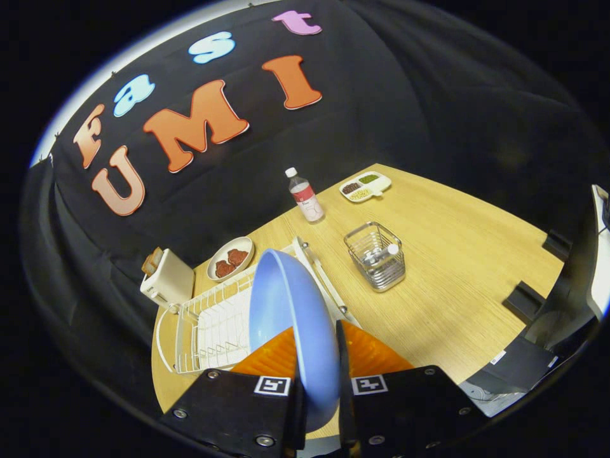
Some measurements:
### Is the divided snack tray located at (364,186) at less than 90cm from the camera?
yes

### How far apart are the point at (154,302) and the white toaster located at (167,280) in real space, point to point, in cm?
Close to 52.3cm.

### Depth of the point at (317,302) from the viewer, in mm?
Approximately 112mm.

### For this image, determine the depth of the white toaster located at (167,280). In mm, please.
The camera is 507mm from the white toaster located at (167,280).

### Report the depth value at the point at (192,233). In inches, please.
Maybe 31.1in.

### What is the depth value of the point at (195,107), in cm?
54.0cm or so.

